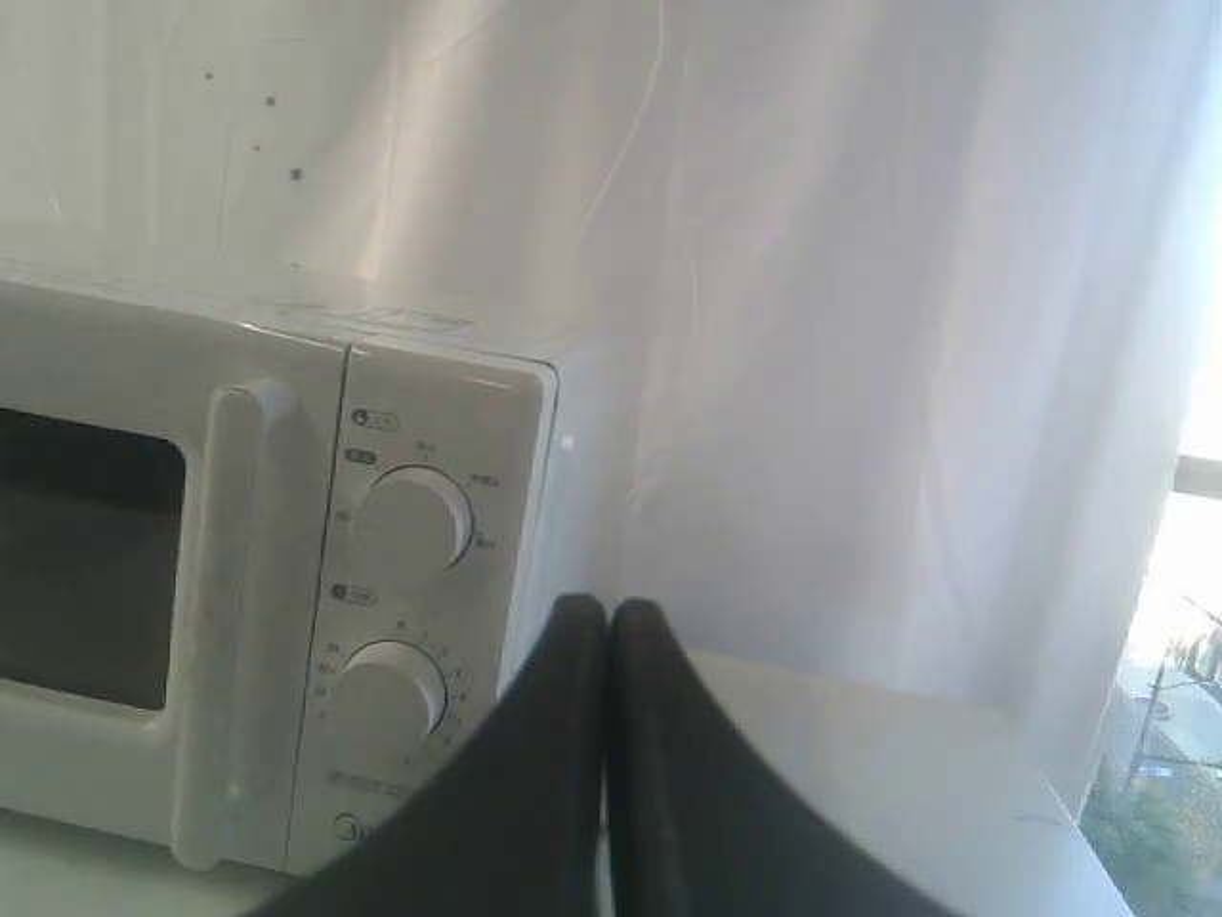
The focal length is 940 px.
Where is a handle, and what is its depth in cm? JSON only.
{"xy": [243, 411], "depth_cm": 35.6}
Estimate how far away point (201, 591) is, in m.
0.37
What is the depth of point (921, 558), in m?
0.82
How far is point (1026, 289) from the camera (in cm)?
76.4
